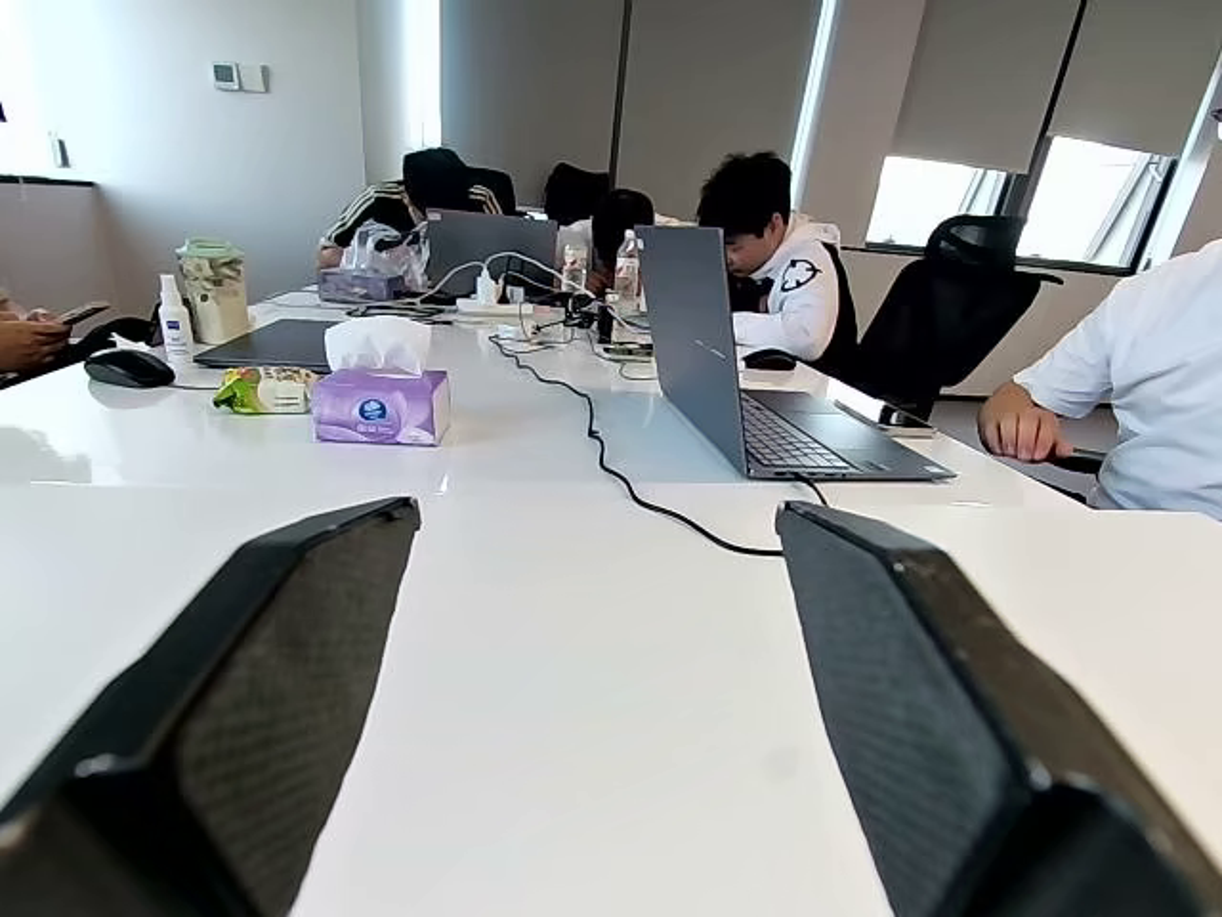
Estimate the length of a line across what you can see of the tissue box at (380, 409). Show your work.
True span: about 7.3 cm
Edges: (380, 442), (382, 373)
Span in the image = sqrt((382 - 380)^2 + (442 - 373)^2) = 69 px
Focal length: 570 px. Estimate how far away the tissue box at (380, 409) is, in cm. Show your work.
Distance from the camera = focal length * true span / span in the image = 570 * 7.3 / 69 = 60.3 cm
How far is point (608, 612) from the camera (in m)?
0.384
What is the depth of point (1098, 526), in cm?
58.6
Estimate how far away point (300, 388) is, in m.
0.666
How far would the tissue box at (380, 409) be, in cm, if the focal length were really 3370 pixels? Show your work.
Distance from the camera = focal length * true span / span in the image = 3370 * 7.3 / 69 = 356.5 cm
